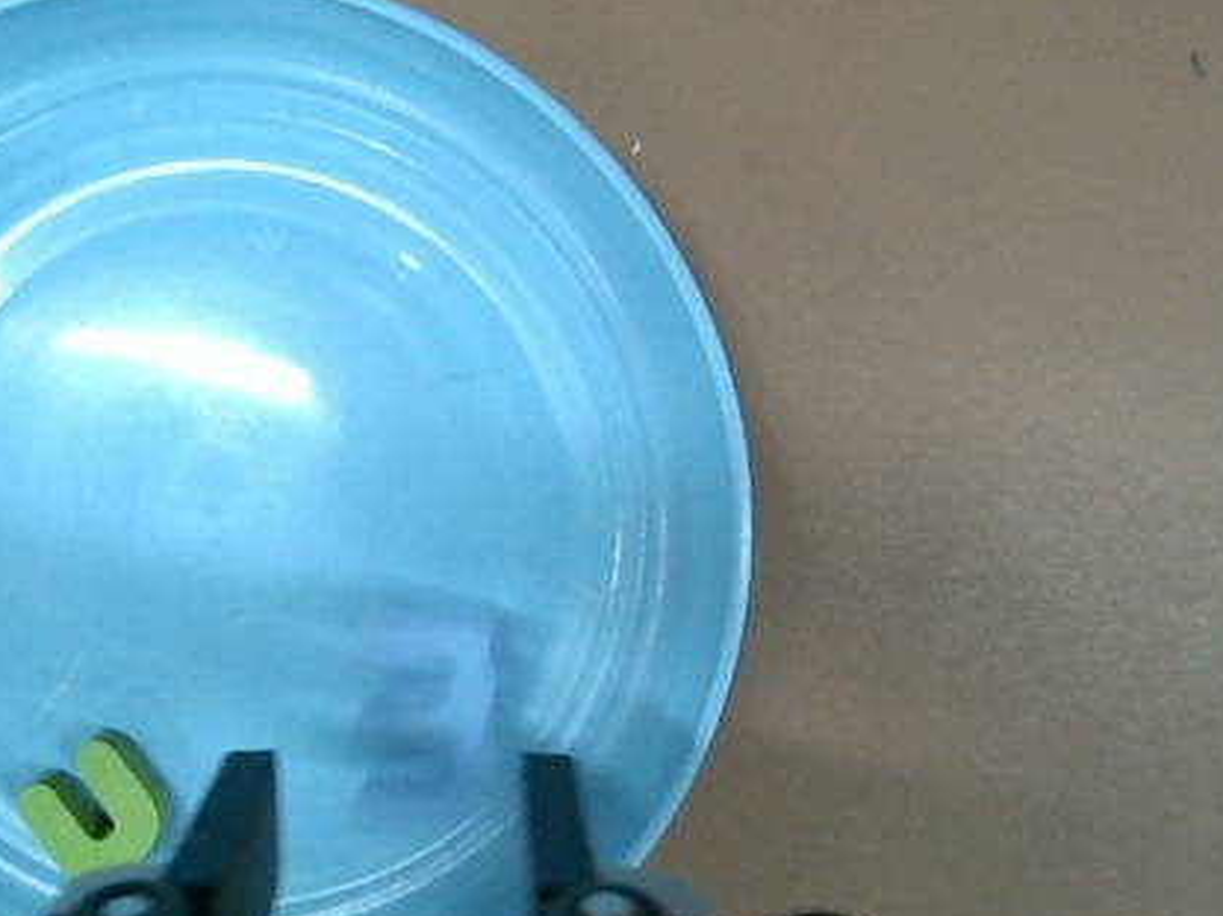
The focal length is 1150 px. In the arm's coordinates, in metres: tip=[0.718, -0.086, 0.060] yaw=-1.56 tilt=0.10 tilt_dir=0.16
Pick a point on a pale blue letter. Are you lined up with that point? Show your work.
Pale blue letter: pixel (422, 708)
Where the gripper would land: (418, 752)
Offset right in the image ≈ 0.001 m
Offset up in the image ≈ 0.008 m
Image right, in the arm's axes = (cos(yaw), sin(yaw)) = (cos(-1.56), sin(-1.56)) = (0.011, -1.000)
Image up, in the arm's axes = (-sin(yaw), cos(yaw)) = (1.000, 0.011)
Move = offset right × image right + offset up × image up = 0.001 × (0.011, -1.000) + 0.008 × (1.000, 0.011) = (0.008, -0.001) m
Target = tip + move = (0.718, -0.086) + (0.008, -0.001) = (0.726, -0.087) m
Length of the move = √(0.008² + (-0.001)²) = 0.008 m
Lined up (within 0.02 m)? 0.008 < 0.02, so yes
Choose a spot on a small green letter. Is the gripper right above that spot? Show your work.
Small green letter: pixel (89, 802)
Where the gripper would land: (418, 752)
Offset right in the image ≈ -0.064 m
Offset up in the image ≈ -0.010 m
Image right, in the arm's axes = (cos(yaw), sin(yaw)) = (cos(-1.56), sin(-1.56)) = (0.011, -1.000)
Image up, in the arm's axes = (-sin(yaw), cos(yaw)) = (1.000, 0.011)
Move = offset right × image right + offset up × image up = -0.064 × (0.011, -1.000) + (-0.010) × (1.000, 0.011) = (-0.011, 0.064) m
Target = tip + move = (0.718, -0.086) + (-0.011, 0.064) = (0.707, -0.022) m
Length of the move = √((-0.011)² + 0.064²) = 0.065 m
Lined up (within 0.02 m)? 0.065 ≥ 0.02, so no
